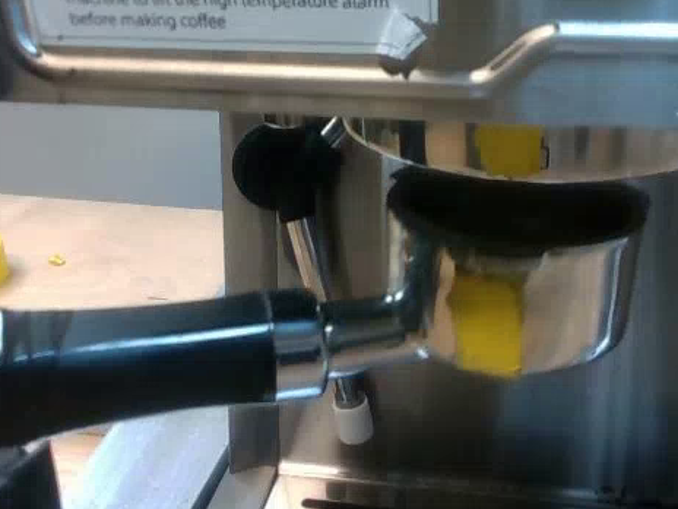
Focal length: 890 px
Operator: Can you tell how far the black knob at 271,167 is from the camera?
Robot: Around 278 millimetres.
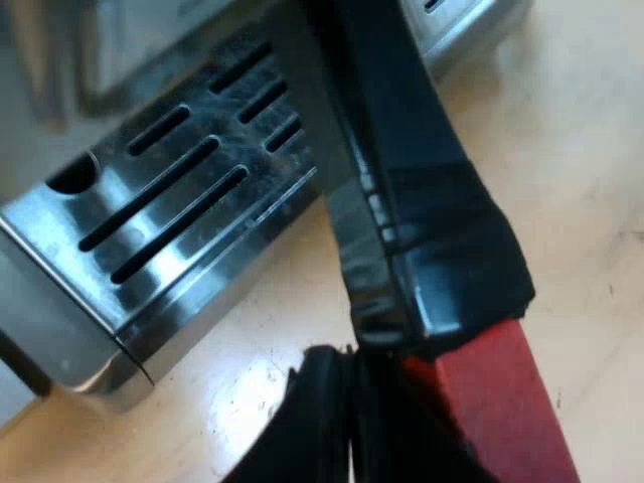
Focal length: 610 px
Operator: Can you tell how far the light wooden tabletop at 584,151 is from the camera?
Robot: Around 382 millimetres.
